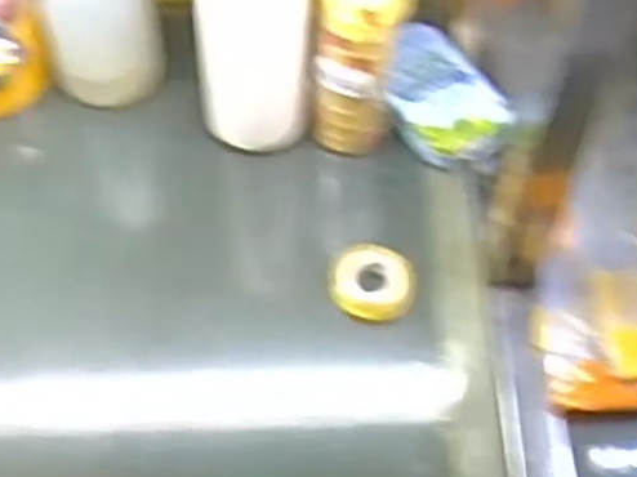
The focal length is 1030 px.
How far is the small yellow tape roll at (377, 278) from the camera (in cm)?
65.0
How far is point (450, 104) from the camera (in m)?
0.695
